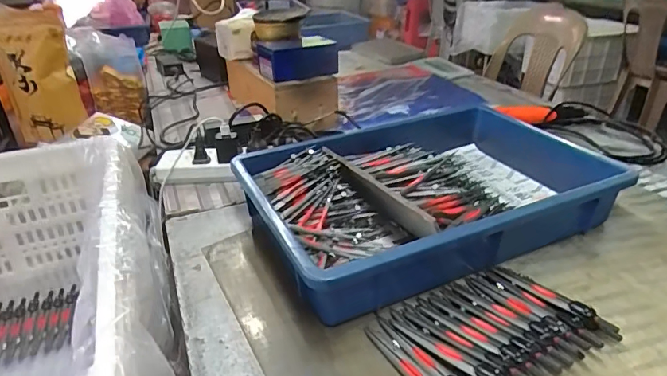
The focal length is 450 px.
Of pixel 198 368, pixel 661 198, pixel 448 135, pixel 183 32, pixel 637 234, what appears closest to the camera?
pixel 198 368

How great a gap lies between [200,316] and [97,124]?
0.72 m

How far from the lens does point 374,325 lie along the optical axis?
0.44 m

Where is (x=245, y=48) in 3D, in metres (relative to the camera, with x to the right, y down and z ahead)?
(-0.185, -0.294, 0.957)

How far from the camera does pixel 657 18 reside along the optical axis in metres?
1.92

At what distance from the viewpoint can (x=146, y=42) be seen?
1.62m

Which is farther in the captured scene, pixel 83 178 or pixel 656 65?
pixel 656 65

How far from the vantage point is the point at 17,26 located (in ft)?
3.48

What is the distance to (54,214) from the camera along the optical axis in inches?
26.11

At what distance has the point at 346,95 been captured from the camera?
1054 mm

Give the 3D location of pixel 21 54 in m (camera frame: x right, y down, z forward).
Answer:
(-0.692, -0.296, 1.010)

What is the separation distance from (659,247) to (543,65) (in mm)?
996

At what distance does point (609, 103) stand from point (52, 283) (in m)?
2.48

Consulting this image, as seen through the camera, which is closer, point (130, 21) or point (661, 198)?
point (661, 198)

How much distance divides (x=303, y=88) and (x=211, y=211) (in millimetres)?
329

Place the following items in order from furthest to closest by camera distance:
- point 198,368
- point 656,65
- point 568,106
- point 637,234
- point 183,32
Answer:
1. point 656,65
2. point 183,32
3. point 568,106
4. point 637,234
5. point 198,368

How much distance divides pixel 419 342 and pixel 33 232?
0.57m

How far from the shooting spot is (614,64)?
2.22m

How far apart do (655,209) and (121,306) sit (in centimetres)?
65.0

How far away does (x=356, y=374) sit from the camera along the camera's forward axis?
0.40 meters

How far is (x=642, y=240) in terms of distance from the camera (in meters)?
0.55

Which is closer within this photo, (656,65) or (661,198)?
(661,198)

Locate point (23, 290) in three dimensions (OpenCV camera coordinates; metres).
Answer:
(-0.463, 0.153, 0.678)
